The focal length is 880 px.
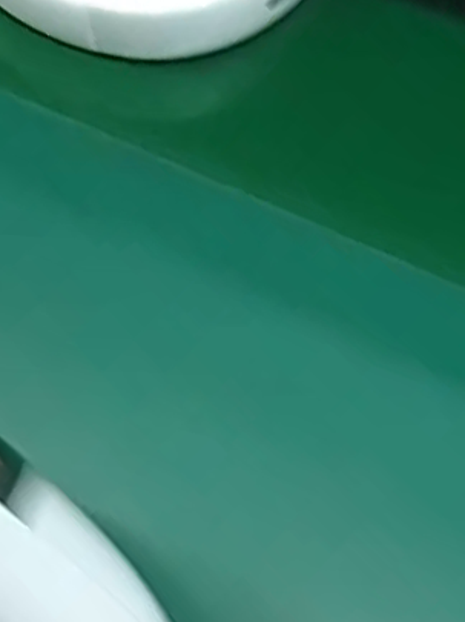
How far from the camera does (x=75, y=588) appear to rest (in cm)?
18.5

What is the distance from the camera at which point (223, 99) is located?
0.446 meters

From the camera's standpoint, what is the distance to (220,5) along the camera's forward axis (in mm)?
372

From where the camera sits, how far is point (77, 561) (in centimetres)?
17.9

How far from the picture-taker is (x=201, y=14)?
37.2cm

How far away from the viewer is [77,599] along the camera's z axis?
188mm

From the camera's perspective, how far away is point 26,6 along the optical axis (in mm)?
378

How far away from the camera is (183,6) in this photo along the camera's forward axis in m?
0.367

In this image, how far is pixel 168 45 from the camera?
386mm
